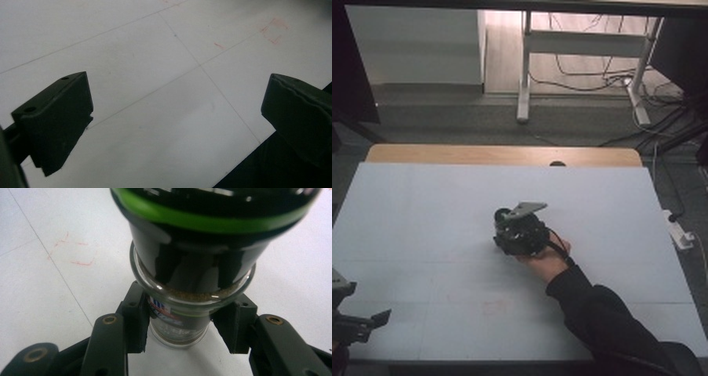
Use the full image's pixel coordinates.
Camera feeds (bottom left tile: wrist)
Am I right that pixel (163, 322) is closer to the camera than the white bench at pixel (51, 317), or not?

yes

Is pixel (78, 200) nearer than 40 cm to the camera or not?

yes

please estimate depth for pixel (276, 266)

14.9 cm

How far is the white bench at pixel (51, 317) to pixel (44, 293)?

2.3 cm

